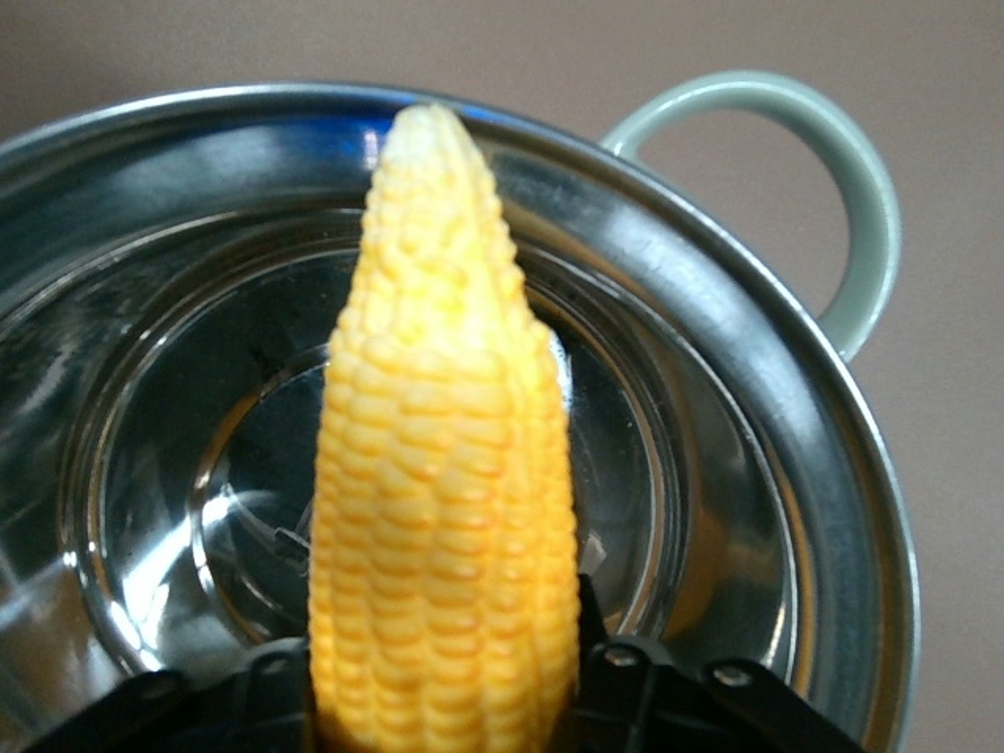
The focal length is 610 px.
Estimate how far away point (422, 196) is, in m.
0.101
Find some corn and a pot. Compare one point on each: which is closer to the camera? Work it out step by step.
Corn: at (440, 469), depth ≈ 9.9 cm
Pot: at (753, 394), depth ≈ 12.3 cm
Comparison: 9.9 < 12.3
Closer: corn
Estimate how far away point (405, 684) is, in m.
0.104
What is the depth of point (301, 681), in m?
0.108
